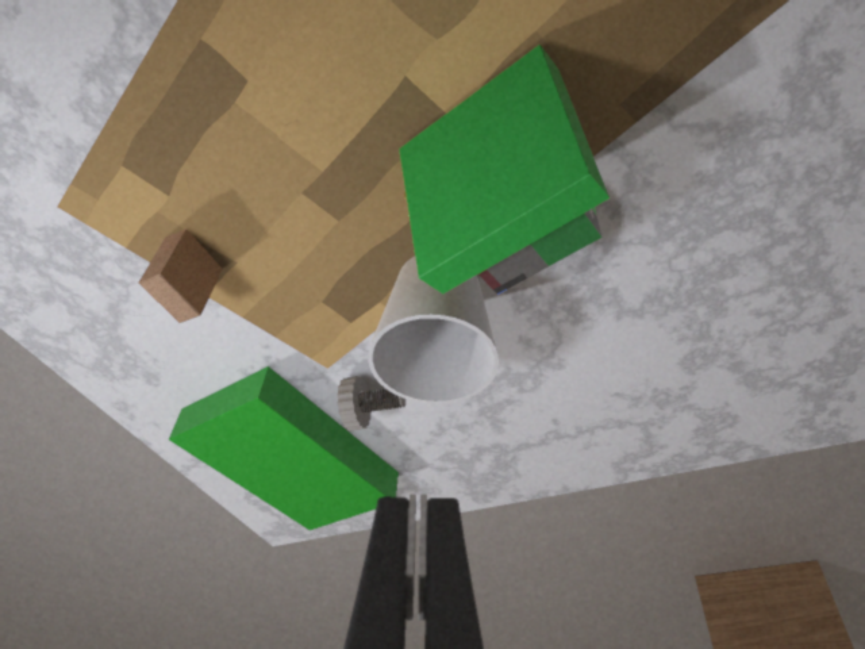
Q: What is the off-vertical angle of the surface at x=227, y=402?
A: Roughly 0 degrees
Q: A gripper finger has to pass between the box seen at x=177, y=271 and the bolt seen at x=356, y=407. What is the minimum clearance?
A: Roughly 5.5 inches
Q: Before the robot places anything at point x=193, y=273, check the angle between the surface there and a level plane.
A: Roughly 90 degrees
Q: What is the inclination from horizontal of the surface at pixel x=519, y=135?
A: Roughly 73 degrees
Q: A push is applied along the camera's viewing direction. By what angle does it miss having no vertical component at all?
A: Roughly 46 degrees
